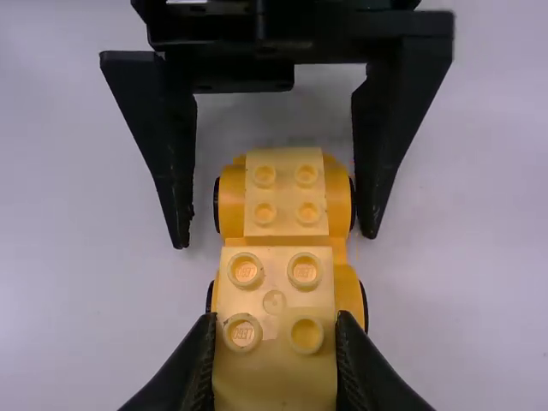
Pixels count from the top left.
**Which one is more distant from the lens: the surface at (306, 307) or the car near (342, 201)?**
the car near (342, 201)

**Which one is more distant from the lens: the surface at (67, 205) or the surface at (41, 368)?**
the surface at (67, 205)

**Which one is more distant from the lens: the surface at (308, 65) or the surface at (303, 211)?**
the surface at (308, 65)

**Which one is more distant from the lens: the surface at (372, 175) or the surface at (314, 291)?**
the surface at (372, 175)

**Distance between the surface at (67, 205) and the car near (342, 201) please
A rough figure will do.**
about 14 cm

